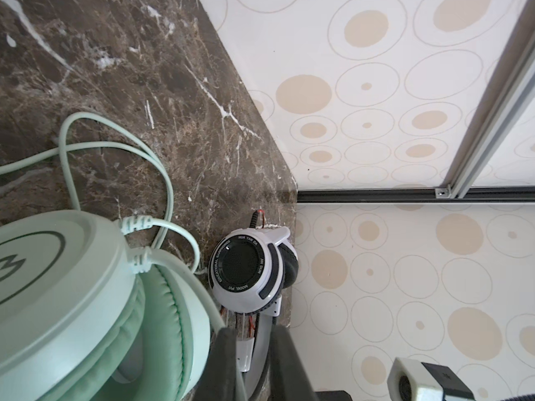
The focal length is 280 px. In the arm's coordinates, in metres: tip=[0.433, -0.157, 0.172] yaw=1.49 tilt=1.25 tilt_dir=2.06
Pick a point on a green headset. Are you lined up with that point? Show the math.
Green headset: at (41, 324)
Where the gripper would land if it went straight down: (115, 319)
Offset right in the picture ≈ -0.024 m
Offset up in the picture ≈ 0.005 m
Picture right, in the arm's axes = (cos(yaw), sin(yaw)) = (cos(1.49), sin(1.49)) = (0.081, 0.997)
Picture up, in the arm's axes = (-sin(yaw), cos(yaw)) = (-0.997, 0.081)
Move = offset right * picture right + offset up * picture up = -0.024 * (0.081, 0.997) + 0.005 * (-0.997, 0.081) = (-0.007, -0.024) m
New position = tip + move = (0.433, -0.157) + (-0.007, -0.024) = (0.426, -0.181) m
Distance to move = sqrt((-0.007)^2 + (-0.024)^2) = 0.025 m
Lined up (within 0.02 m)? 0.025 >= 0.02, so no
